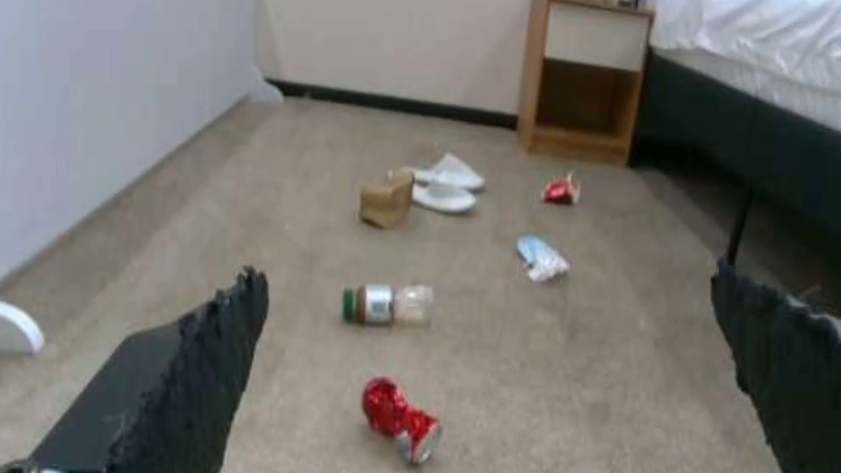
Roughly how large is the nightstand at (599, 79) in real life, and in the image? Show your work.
Real span ~ 44.3 cm
Edge pixels: (523, 70), (641, 85)
Apparent span = sqrt((641 - 523)**2 + (85 - 70)**2) = 119 px
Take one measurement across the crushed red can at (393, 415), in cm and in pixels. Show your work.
Real span ~ 11.9 cm
Edge pixels: (364, 391), (434, 450)
Apparent span = sqrt((434 - 364)**2 + (450 - 391)**2) = 92 px
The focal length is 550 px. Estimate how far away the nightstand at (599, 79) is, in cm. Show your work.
Distance = focal length * real span / apparent span = 550 * 44.3 / 119 = 204.7 cm
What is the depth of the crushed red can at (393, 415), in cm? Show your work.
Distance = focal length * real span / apparent span = 550 * 11.9 / 92 = 71.1 cm
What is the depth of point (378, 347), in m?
0.962
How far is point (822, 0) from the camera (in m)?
1.171
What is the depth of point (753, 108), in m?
1.410
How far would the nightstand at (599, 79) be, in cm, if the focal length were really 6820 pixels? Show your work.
Distance = focal length * real span / apparent span = 6820 * 44.3 / 119 = 2538.9 cm
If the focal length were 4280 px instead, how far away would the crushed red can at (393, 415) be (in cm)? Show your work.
Distance = focal length * real span / apparent span = 4280 * 11.9 / 92 = 553.6 cm
